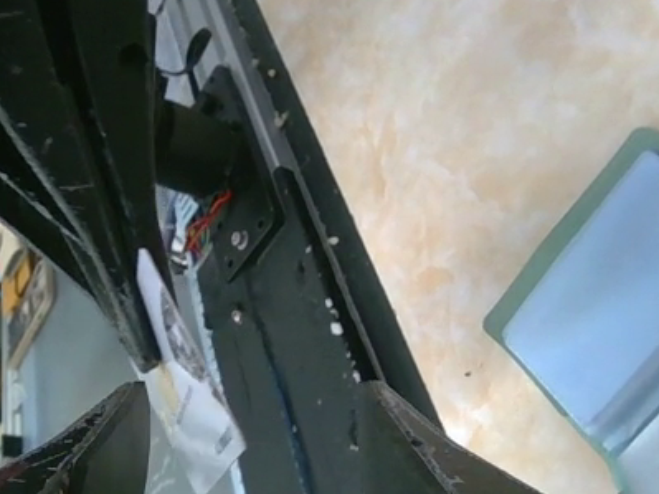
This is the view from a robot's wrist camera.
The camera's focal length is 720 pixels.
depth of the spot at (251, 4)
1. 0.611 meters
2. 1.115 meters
1
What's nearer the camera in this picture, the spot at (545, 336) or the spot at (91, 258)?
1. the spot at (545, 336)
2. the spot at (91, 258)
2
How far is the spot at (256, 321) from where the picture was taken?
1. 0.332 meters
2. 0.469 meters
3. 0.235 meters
2
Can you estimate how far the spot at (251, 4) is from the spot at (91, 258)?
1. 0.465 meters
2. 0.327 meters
1
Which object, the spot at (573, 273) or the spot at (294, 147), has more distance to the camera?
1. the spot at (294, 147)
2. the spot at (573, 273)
1
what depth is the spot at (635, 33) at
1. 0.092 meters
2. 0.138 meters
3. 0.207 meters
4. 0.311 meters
4
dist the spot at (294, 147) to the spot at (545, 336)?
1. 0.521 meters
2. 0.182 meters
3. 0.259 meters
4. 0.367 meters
3
